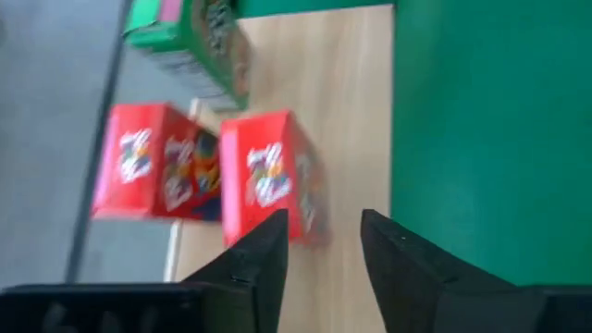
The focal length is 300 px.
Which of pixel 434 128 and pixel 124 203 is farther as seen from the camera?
pixel 434 128

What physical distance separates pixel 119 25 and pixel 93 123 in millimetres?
561

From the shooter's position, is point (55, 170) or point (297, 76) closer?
point (297, 76)

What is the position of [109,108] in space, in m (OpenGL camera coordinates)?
(-0.950, 0.305, -1.493)

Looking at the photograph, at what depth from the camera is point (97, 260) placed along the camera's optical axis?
1322mm

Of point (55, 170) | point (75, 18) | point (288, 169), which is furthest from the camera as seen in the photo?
point (75, 18)

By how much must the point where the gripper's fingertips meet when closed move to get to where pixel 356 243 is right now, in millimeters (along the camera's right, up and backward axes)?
(39, -44, -143)

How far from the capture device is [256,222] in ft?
0.493

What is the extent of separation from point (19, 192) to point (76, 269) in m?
0.563

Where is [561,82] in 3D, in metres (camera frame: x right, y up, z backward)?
(0.250, 0.083, -0.283)

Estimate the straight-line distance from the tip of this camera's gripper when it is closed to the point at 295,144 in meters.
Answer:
0.069

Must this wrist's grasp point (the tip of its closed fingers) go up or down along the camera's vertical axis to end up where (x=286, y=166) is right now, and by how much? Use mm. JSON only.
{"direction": "up", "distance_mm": 21}

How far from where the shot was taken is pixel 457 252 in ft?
0.892

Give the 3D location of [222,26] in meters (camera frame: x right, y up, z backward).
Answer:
(-0.063, 0.118, -0.246)

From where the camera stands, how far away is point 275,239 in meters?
0.080

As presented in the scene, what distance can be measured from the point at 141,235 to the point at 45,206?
59.4 cm

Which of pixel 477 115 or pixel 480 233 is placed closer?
pixel 480 233

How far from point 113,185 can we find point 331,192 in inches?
6.55

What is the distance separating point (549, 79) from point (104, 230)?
1.587 m

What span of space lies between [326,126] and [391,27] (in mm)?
116

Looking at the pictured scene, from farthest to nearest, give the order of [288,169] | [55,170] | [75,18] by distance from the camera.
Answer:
[75,18]
[55,170]
[288,169]

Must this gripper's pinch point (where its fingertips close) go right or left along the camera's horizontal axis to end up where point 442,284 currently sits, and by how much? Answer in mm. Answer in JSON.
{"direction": "right", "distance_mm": 18}

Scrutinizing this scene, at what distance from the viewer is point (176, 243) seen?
0.300 m

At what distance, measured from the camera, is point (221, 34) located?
24.5 cm

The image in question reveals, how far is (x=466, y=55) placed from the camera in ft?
1.012

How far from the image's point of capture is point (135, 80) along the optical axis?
149.1 centimetres

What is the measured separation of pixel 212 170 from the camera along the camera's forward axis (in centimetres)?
23.4
